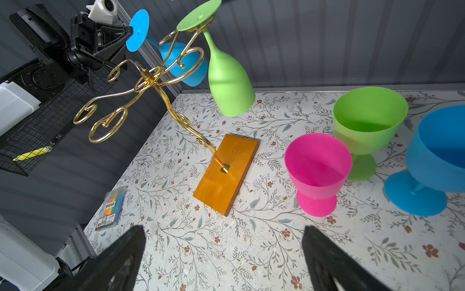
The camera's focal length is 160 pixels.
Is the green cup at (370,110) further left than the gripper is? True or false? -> False
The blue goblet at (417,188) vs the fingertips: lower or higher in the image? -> In the image, the blue goblet at (417,188) appears higher than the fingertips.
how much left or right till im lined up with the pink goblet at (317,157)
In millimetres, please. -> The left/right gap between the gripper fingers and the pink goblet at (317,157) measures 164 millimetres right.
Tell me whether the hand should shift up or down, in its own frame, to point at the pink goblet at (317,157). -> In the gripper's frame, the vertical direction toward the pink goblet at (317,157) is down.
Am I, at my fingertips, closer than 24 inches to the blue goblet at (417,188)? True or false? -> True
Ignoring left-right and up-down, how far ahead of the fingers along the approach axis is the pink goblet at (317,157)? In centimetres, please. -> Depth-wise, along the approach, the pink goblet at (317,157) lies in front of the fingers by 17.6 centimetres.
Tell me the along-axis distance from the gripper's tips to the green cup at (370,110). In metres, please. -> The approach depth from the fingertips to the green cup at (370,110) is about 0.201 metres.
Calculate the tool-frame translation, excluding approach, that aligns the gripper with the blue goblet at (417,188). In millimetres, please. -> To line the gripper up with the blue goblet at (417,188) in its own frame, it should move 337 millimetres right and 106 millimetres down.
